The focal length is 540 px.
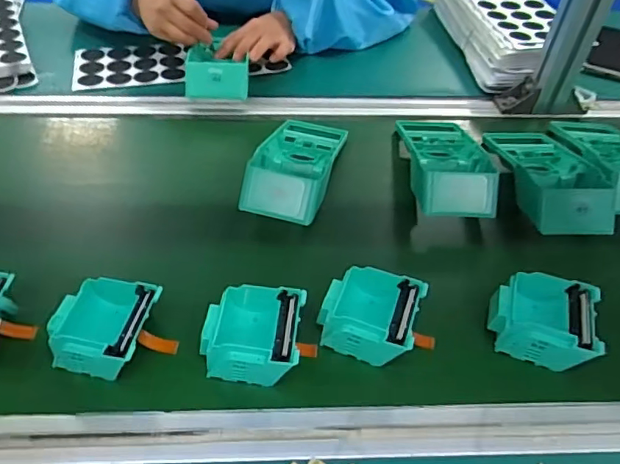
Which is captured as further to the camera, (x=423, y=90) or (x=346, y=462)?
(x=423, y=90)

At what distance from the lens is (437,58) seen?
2.785 feet

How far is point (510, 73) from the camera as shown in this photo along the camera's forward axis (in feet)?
2.391

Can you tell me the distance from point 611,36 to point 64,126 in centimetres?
96.4

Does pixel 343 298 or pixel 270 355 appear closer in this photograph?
pixel 270 355

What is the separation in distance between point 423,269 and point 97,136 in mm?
436

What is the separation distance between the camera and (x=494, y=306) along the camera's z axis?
0.487 meters

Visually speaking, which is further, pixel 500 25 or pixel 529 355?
pixel 500 25

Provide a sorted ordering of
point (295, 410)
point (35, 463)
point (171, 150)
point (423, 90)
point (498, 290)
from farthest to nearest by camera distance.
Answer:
point (423, 90), point (171, 150), point (498, 290), point (295, 410), point (35, 463)

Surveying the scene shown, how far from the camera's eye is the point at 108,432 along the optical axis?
0.398 metres

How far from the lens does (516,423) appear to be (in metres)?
0.421

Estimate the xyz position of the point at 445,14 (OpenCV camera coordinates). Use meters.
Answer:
(0.219, -0.354, 0.874)

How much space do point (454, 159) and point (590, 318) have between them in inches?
9.28

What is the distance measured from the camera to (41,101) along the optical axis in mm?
688

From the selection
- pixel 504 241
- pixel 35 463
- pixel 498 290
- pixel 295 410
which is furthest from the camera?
pixel 504 241

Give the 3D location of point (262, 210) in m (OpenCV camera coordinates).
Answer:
(-0.049, -0.022, 0.541)

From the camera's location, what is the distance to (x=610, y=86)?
2.598 ft

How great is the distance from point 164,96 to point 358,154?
10.59 inches

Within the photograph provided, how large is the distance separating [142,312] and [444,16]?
27.87 inches

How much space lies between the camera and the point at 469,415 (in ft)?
1.381

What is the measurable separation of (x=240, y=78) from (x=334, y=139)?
151 millimetres

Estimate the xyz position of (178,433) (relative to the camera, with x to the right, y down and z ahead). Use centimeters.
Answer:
(-9.8, 15.1, 39.8)

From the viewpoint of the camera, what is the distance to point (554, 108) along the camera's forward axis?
0.719m
